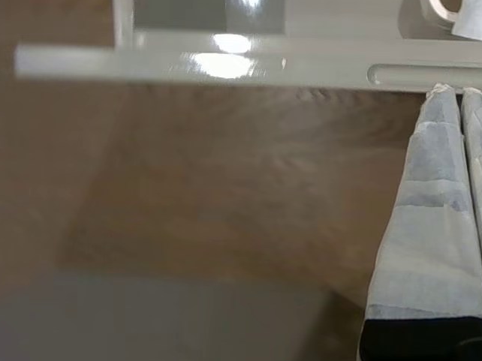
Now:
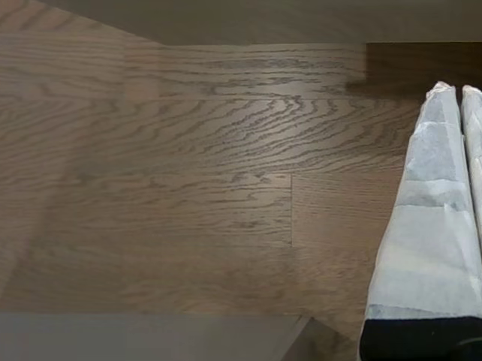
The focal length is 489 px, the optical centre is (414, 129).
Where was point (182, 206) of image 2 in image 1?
[216, 186]
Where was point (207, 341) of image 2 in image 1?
[241, 312]
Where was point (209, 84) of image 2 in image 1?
hidden
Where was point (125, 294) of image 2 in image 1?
[165, 261]
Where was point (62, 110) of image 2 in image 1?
[104, 91]
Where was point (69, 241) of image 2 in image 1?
[114, 211]
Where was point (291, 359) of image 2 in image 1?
[316, 332]
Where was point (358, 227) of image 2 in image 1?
[378, 214]
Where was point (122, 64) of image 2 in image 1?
hidden
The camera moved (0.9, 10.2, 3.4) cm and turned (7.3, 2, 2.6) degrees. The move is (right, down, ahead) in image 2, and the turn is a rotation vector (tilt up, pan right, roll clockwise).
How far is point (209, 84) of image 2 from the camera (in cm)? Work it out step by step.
Match in image 1: hidden, so can't triangulate
Depth by eye: about 85.0 cm
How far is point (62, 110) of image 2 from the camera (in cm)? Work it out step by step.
Match in image 1: (104, 91)
Lens distortion: small
With the camera's turn undone = (104, 91) rotated by (-7.3, -2, -2.6) degrees = (79, 168)
Shift in y = 168 - 110 = 58 px
Pixels from centre = 168 - 129 = 39 px
Depth = (focal length * move down - pixels from centre * move ahead) / shift = (489 * 10.2 - 39 * 3.4) / 58 = (4987.8 - 132.6) / 58 = 4855.2 / 58 = 83.7 cm
